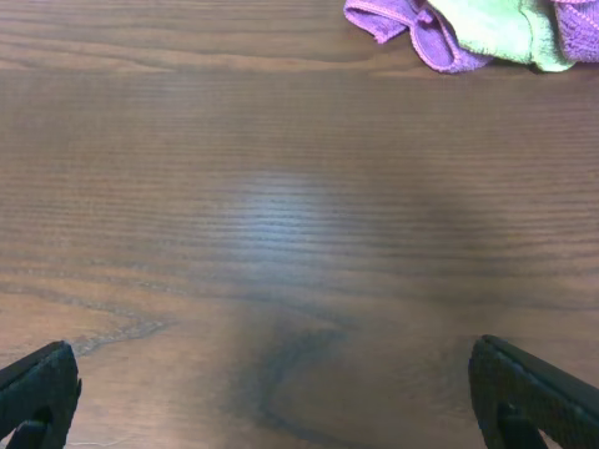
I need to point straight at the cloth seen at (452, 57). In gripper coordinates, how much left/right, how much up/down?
It's 5.0 inches right and 2.3 inches up.
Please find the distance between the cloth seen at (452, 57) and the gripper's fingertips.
10.6 inches in a straight line.
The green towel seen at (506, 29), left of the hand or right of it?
That's right.
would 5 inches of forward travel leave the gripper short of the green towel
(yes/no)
Yes.
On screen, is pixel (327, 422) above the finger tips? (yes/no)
No.
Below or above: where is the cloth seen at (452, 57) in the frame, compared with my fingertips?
The cloth seen at (452, 57) appears above the fingertips in the frame.
